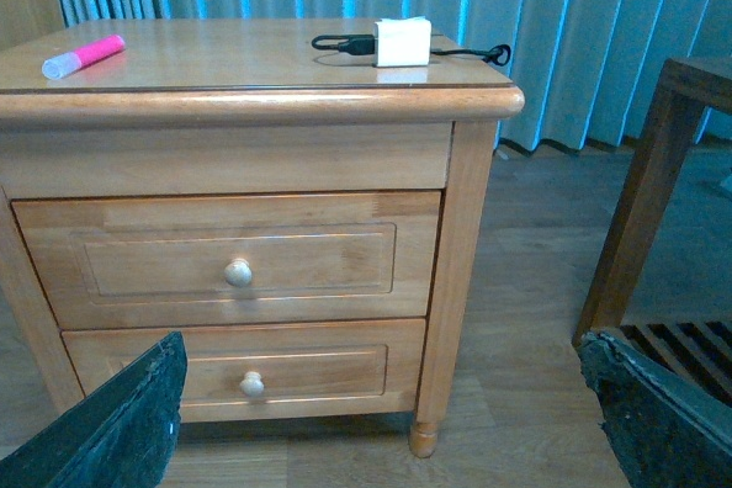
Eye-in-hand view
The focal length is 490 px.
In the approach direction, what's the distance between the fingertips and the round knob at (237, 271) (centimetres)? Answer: 29.3cm
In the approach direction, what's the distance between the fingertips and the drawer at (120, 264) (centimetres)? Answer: 30.1cm
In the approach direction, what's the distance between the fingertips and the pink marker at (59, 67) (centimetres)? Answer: 32.2cm
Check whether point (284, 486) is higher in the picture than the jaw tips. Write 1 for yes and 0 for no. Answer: 0
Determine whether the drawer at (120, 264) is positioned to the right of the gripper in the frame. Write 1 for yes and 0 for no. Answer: 0
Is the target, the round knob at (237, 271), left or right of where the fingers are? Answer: left
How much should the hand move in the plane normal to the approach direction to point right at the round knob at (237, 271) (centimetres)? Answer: left: 10.1cm, down: 18.4cm
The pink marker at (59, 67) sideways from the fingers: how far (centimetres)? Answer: left: 23.0cm
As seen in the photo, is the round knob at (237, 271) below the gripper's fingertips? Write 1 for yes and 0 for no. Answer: 0
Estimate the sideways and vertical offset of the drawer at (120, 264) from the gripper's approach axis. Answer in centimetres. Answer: left: 21.2cm, down: 18.1cm
